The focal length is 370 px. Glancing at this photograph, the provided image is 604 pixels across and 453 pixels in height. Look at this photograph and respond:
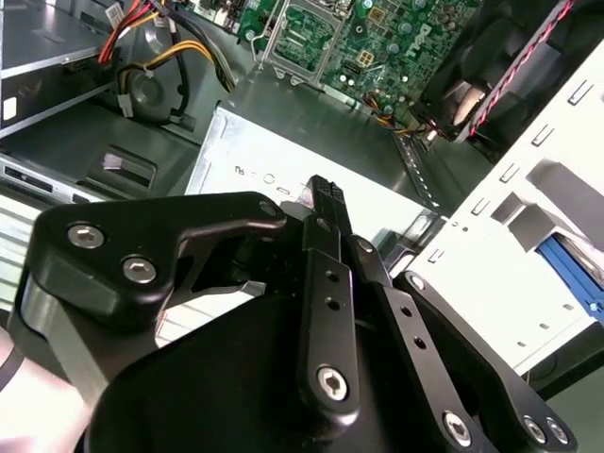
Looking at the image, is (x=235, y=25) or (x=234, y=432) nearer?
(x=234, y=432)

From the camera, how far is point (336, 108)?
30.3cm

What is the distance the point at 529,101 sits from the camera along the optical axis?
0.18 m

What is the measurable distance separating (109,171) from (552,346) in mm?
566

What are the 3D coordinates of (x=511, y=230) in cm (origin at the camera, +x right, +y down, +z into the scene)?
(22.5, 0.6, 39.5)

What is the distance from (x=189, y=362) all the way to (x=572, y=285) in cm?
35.6

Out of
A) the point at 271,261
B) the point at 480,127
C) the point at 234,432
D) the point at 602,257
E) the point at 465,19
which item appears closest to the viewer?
the point at 234,432

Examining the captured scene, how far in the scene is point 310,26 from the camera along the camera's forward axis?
29.2cm

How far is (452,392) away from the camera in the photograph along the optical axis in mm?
74

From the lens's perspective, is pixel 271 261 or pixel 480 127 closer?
pixel 271 261

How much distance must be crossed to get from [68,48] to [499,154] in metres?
0.28

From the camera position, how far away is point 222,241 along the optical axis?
10.2 cm

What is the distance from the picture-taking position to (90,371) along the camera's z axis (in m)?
0.07

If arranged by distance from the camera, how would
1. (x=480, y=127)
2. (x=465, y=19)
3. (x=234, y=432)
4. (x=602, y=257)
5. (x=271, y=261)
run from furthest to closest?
(x=602, y=257) > (x=465, y=19) > (x=480, y=127) > (x=271, y=261) > (x=234, y=432)

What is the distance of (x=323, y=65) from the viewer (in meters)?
0.29

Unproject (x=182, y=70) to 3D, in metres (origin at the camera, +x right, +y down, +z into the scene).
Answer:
(-0.103, -0.135, 0.324)

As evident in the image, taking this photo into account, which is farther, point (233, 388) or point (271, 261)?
point (271, 261)

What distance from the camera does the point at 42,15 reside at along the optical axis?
27.5 centimetres

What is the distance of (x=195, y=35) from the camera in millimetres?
295

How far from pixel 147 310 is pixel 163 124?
1.043 ft

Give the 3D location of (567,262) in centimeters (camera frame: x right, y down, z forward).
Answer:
(23.9, 3.4, 33.1)

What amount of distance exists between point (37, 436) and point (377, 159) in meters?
0.43
